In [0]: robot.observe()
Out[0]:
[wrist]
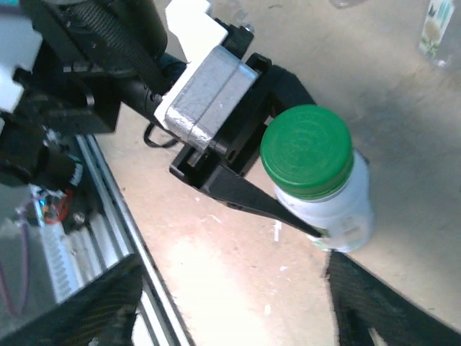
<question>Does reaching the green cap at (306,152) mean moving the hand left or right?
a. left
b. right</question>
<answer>b</answer>
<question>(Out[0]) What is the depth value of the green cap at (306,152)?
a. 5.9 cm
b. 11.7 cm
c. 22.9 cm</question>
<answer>b</answer>
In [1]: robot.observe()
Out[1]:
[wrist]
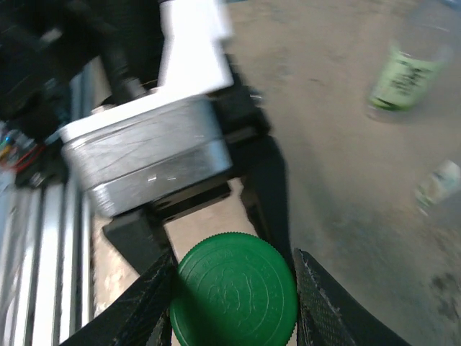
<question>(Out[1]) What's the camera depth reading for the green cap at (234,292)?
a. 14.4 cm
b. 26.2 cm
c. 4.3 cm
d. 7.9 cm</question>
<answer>d</answer>
